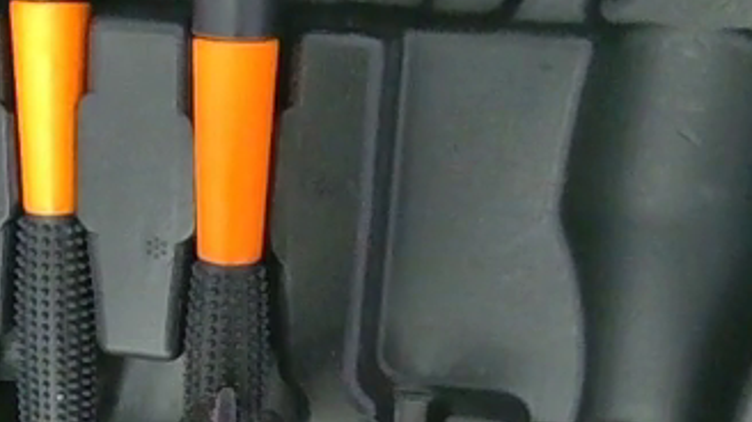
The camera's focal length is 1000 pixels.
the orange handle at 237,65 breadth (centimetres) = 1.1
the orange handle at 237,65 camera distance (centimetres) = 13.2
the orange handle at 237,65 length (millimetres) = 31
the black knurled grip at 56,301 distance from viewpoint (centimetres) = 15.6
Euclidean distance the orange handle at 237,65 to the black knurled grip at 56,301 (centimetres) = 4.9
